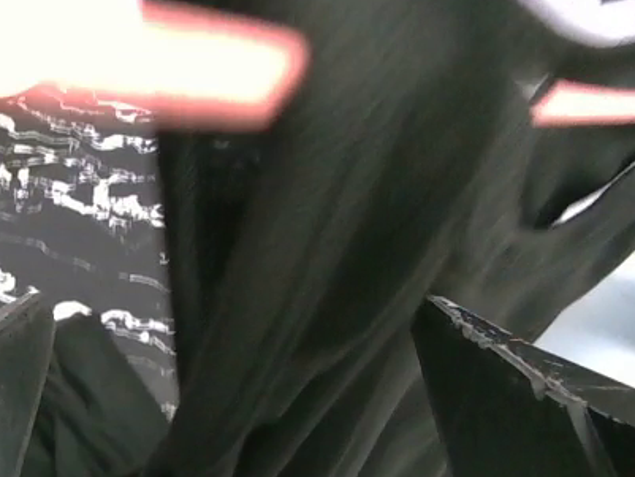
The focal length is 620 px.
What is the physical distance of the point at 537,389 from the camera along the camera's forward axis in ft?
0.316

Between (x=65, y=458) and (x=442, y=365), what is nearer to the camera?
(x=442, y=365)

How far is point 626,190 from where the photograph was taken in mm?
211

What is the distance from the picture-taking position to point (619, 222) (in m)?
0.217

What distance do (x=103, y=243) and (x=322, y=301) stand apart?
1.479 feet

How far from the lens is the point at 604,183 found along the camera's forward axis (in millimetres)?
211

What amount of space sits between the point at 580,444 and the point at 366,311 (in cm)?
7.1

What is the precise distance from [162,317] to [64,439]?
131mm

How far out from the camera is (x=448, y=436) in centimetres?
13.2

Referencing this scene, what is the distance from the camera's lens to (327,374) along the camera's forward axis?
0.157 meters

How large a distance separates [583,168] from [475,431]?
11.2 centimetres

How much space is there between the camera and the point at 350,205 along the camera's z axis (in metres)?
0.137

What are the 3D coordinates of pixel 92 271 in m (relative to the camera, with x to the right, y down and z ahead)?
(-0.199, 0.030, 0.528)

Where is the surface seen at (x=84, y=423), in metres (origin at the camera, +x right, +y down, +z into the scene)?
(-0.171, 0.137, 0.438)

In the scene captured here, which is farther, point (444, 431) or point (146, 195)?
point (146, 195)

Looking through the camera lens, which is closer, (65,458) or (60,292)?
(65,458)

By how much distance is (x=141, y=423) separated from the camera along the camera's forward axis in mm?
451

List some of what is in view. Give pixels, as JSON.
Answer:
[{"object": "black cloth", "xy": [292, 327]}]
